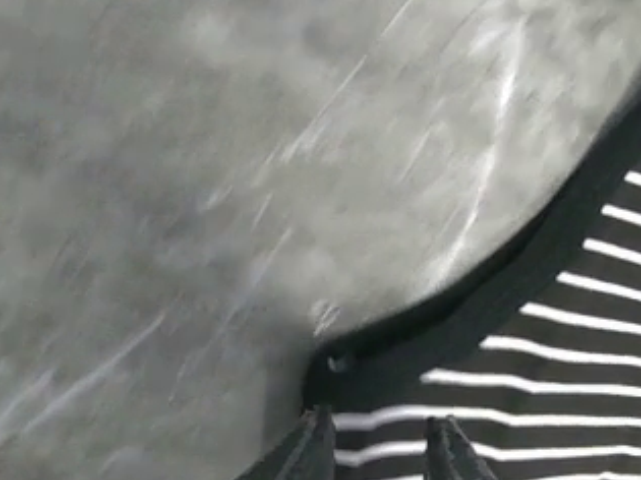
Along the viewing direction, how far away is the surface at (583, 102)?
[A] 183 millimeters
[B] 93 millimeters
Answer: [A] 183 millimeters
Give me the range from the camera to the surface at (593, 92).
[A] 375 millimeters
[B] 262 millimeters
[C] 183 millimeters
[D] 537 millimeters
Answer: [C] 183 millimeters
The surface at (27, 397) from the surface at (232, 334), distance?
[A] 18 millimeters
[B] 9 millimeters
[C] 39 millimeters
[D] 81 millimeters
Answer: [C] 39 millimeters
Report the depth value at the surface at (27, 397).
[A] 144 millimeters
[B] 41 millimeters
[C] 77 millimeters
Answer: [A] 144 millimeters
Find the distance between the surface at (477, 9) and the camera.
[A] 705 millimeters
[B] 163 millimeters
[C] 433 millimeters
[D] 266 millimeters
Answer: [B] 163 millimeters
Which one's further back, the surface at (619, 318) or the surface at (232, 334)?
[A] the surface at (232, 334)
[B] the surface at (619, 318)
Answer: [B] the surface at (619, 318)
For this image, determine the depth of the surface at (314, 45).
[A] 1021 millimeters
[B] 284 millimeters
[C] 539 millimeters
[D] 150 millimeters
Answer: [D] 150 millimeters
